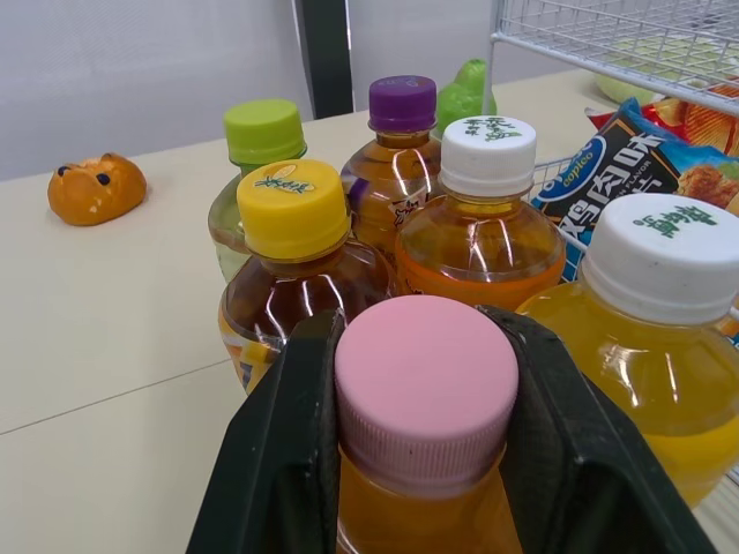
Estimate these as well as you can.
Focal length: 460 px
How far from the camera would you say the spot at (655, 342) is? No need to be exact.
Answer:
98 millimeters
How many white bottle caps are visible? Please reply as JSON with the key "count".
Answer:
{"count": 2}
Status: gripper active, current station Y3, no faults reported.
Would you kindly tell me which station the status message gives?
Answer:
The current station is Y3.
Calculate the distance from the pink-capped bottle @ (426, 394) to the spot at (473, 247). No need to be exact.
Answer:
88 millimeters
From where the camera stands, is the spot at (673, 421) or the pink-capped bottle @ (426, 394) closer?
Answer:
The pink-capped bottle @ (426, 394)
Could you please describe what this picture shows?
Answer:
A dark gripper is positioned around one of several capped drink bottles on a pale tabletop, with snack bags, a white wire rack and small toy-like objects nearby.
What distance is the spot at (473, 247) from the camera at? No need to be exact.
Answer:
151 millimeters
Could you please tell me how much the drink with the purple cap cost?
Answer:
Sorry, the photo can't show that.
